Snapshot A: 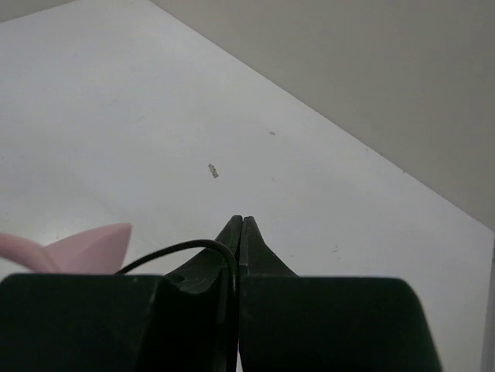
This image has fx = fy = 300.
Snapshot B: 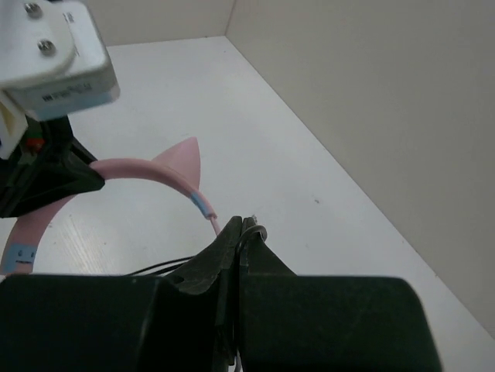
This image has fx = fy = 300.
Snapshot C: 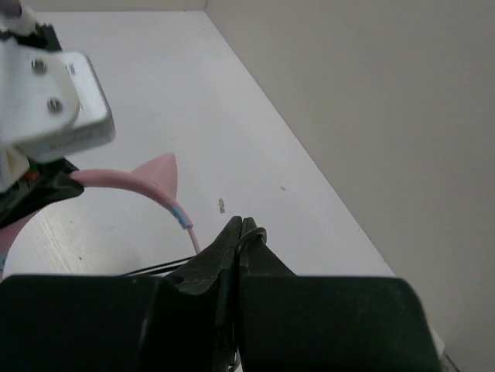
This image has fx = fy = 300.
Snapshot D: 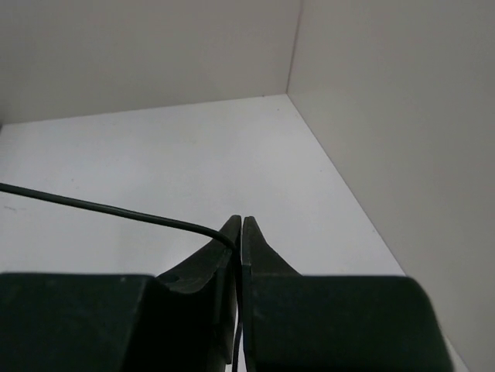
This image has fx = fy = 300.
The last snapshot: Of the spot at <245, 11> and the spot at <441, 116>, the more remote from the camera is the spot at <245, 11>.
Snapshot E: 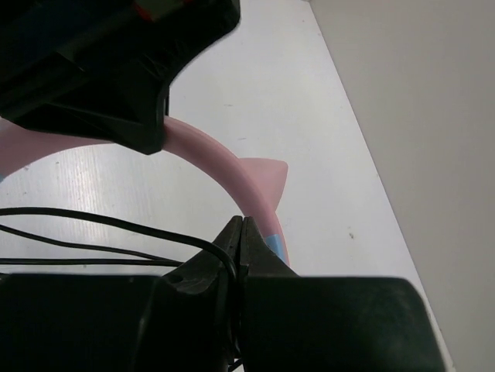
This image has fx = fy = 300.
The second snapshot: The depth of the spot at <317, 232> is 632 mm.
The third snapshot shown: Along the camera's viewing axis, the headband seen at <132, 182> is 271 mm out.
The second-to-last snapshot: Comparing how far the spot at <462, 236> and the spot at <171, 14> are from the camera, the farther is the spot at <171, 14>.
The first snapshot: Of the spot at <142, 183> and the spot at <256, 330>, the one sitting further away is the spot at <142, 183>.
